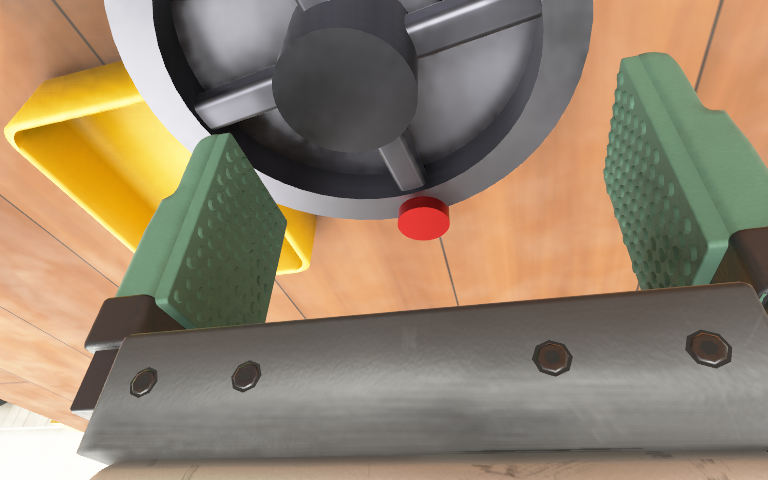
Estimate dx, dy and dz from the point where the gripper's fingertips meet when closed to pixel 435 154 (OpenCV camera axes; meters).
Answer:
(0.007, -0.006, 0.032)

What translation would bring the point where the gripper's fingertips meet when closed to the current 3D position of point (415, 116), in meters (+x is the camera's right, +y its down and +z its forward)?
(0.000, -0.016, 0.020)

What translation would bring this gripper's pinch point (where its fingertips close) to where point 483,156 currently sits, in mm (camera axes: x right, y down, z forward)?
(20, -3, 17)

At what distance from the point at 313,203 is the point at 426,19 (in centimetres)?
7.4

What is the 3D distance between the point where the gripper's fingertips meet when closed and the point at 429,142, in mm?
30

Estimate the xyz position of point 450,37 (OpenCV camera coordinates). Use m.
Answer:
(0.017, -0.050, 0.118)

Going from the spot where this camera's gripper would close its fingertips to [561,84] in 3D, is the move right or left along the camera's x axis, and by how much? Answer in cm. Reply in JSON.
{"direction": "right", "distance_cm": 3.6}

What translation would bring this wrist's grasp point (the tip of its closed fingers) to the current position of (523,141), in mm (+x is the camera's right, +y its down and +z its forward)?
(31, -6, 11)

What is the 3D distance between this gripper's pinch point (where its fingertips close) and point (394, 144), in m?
0.019

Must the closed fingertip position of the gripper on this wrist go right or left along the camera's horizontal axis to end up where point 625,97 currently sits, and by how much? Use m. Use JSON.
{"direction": "right", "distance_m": 0.042}

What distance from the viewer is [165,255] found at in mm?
100

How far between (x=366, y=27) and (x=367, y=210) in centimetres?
7.2

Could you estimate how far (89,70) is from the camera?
19.7 cm

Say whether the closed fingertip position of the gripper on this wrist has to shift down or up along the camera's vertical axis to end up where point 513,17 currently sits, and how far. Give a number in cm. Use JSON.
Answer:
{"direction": "up", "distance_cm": 3.0}

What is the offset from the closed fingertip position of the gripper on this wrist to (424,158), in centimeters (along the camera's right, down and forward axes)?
(0.4, -0.5, 3.4)

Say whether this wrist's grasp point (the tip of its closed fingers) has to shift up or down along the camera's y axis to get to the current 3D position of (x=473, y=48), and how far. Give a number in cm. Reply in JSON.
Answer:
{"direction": "up", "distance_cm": 3.0}

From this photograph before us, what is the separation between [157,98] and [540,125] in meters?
0.109

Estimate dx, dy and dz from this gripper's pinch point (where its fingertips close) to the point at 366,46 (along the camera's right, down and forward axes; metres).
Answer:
(-0.014, -0.020, -0.022)

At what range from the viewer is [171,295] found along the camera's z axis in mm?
95

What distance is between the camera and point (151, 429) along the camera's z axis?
6.9cm
